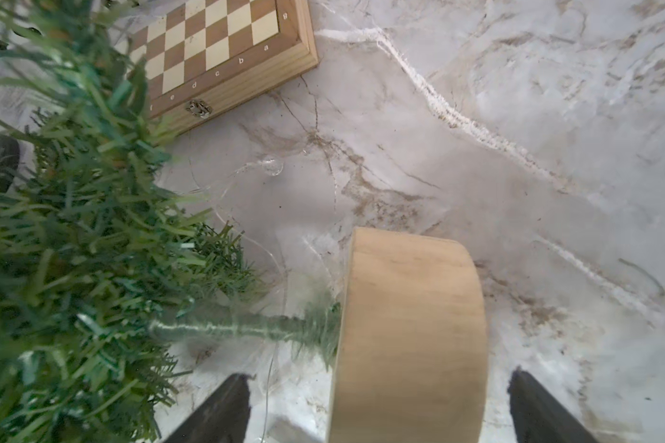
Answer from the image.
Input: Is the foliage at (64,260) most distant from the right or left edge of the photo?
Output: right
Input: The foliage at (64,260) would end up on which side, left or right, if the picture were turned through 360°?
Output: left
